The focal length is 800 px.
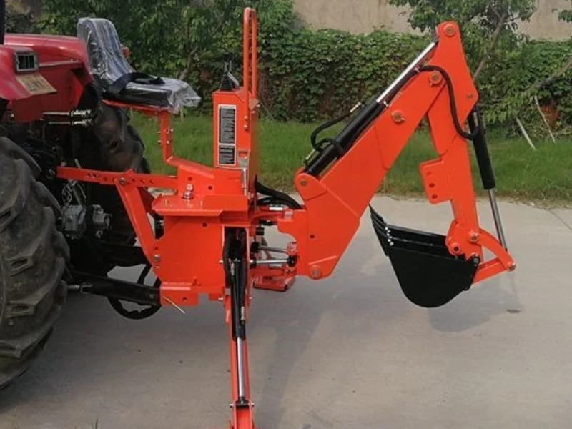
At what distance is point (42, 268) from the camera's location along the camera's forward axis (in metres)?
3.15

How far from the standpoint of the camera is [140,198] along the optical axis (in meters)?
3.85

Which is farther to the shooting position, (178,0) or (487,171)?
(178,0)

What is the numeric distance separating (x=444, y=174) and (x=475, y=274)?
1.62 ft

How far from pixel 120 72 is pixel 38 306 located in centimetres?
131

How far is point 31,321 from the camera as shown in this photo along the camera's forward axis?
10.4 feet

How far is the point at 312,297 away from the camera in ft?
15.9

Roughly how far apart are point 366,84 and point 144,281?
8328mm

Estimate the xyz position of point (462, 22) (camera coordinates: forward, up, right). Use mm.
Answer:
(8059, 1936, 1778)

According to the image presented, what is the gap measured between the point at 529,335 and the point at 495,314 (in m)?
0.32

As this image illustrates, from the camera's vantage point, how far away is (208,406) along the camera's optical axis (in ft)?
11.5

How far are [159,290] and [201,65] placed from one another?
8.40 meters

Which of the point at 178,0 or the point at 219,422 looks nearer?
the point at 219,422

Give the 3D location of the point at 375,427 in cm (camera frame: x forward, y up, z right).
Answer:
(336, -90, 37)

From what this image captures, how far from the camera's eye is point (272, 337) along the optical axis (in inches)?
167

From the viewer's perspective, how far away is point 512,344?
4256 mm

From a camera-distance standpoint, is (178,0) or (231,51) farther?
(231,51)

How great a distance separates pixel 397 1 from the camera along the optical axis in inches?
337

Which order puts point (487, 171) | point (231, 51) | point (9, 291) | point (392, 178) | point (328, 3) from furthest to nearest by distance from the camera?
point (328, 3) → point (231, 51) → point (392, 178) → point (487, 171) → point (9, 291)

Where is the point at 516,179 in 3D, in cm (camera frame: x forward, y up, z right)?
(764, 33, 221)

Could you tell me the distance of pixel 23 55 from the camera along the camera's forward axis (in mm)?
3324

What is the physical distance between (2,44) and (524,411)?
2.80 m

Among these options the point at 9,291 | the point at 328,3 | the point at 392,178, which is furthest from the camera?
the point at 328,3
